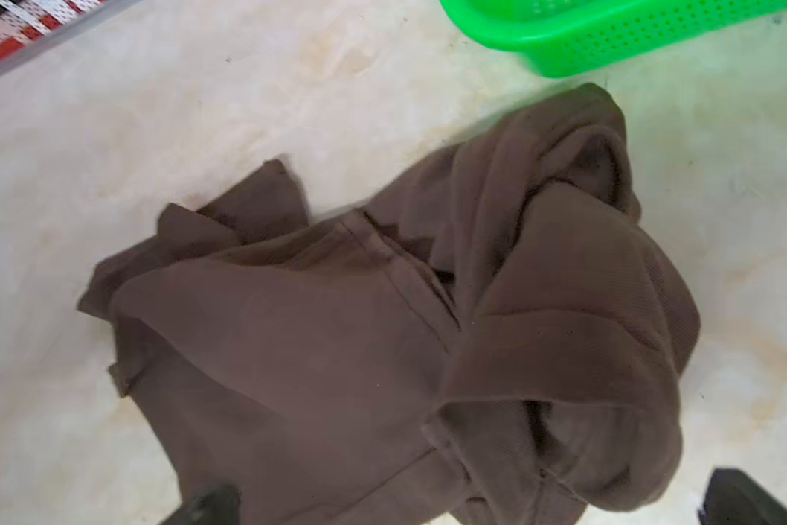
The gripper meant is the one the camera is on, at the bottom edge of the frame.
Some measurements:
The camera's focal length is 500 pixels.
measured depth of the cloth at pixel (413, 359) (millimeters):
250
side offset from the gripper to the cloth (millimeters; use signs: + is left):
+28
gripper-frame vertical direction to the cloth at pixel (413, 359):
down
